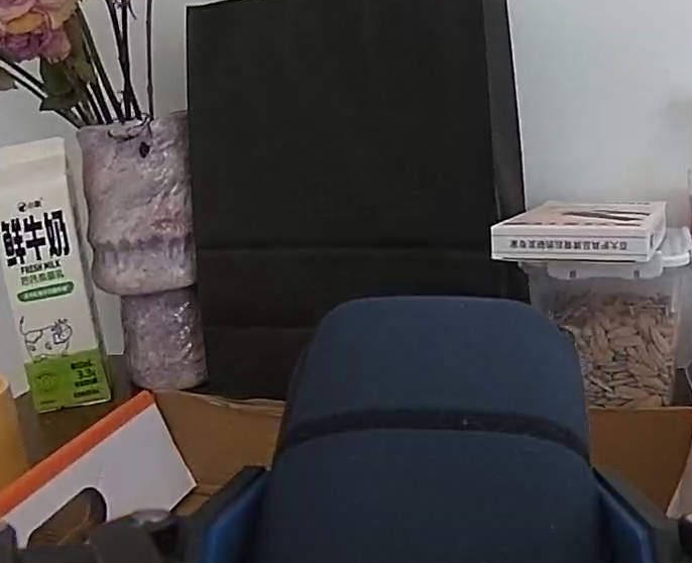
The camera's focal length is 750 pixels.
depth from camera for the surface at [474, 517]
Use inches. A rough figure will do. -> The depth is 4 in.
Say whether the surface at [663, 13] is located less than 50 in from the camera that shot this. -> Yes
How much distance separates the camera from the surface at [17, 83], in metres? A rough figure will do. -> I'd say 0.60 m.
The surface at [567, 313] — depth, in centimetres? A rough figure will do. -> Its depth is about 51 cm.
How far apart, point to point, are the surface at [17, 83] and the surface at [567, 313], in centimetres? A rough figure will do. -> Around 50 cm.
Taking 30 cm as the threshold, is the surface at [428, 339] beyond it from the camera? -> No
